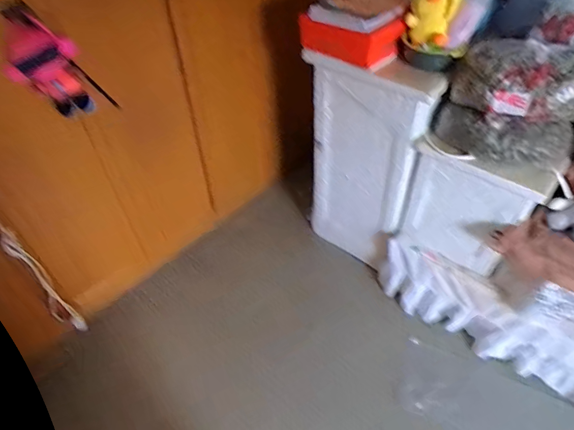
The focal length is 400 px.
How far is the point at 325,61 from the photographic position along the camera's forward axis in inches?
49.81

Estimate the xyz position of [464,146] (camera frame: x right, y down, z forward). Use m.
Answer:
(0.510, -0.197, 1.135)

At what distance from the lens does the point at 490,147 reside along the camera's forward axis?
1.100 m

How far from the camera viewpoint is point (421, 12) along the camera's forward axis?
1.162 meters

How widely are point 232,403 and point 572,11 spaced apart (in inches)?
71.40

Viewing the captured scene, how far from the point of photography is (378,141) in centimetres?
135.4

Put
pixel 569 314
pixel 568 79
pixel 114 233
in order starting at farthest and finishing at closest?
pixel 114 233 → pixel 569 314 → pixel 568 79

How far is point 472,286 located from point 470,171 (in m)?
0.455

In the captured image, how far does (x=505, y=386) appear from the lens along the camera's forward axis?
1.496m

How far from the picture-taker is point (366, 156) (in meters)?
1.446

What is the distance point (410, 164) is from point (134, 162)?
3.061 feet

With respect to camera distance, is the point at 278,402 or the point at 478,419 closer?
the point at 478,419

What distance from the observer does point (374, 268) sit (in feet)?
5.497

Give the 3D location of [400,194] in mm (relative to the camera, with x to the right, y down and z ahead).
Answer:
(408, -75, 1425)

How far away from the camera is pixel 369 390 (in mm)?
1669

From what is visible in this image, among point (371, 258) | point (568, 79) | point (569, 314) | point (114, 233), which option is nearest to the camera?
point (568, 79)

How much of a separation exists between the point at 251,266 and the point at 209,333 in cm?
34.9

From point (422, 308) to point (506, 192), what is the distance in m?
0.611

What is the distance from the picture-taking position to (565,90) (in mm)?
985

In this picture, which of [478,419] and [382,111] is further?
[478,419]

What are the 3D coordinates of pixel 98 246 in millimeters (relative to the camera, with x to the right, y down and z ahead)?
(-689, 115, 1464)

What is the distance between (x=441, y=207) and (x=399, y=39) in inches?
22.12

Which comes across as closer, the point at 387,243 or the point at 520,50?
the point at 520,50
